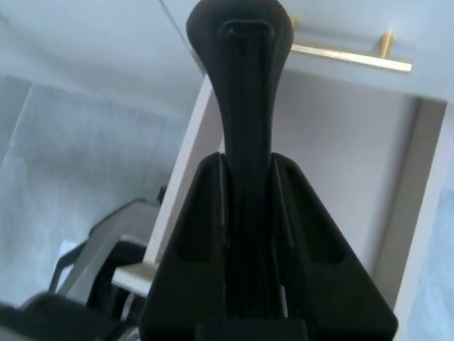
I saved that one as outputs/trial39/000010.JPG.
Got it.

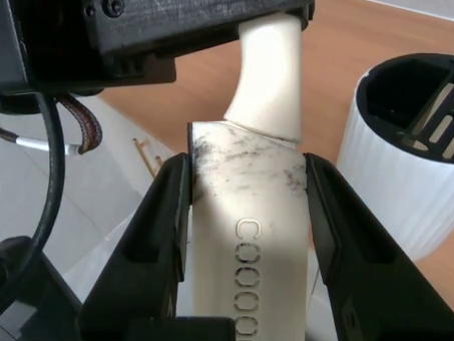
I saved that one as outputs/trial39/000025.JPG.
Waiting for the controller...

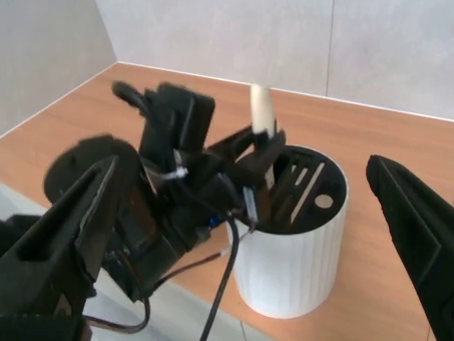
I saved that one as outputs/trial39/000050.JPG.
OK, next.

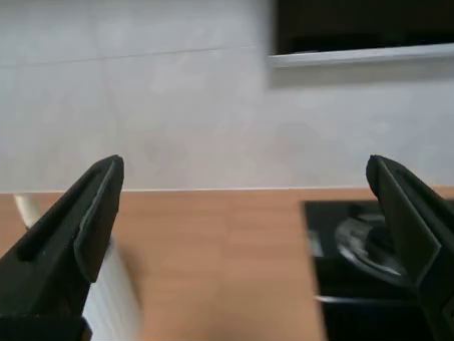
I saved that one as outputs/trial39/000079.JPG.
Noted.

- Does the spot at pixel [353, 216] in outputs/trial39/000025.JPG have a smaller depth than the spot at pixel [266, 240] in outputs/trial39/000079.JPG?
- yes
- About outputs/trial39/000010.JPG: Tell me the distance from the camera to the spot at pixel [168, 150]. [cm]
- 109.0 cm
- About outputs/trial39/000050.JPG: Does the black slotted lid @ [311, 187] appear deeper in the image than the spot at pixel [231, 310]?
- no
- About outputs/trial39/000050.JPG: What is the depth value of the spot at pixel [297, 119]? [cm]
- 81.9 cm
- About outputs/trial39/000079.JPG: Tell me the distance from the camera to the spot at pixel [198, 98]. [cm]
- 87.1 cm
